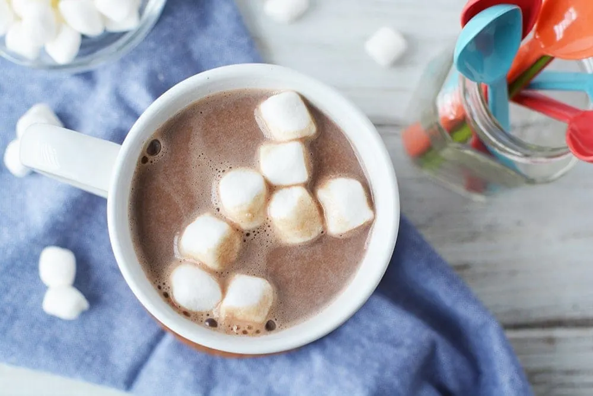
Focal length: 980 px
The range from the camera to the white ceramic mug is 29.6 cm.
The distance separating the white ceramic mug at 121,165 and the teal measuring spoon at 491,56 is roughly 11.5 cm.
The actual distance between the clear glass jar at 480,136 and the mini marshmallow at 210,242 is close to 9.1 cm.
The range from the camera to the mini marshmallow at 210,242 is 30.0 cm.
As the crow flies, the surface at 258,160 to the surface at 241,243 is 2.7 cm.
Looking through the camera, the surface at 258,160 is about 31.1 cm away.
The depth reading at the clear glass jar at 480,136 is 30.9 cm.
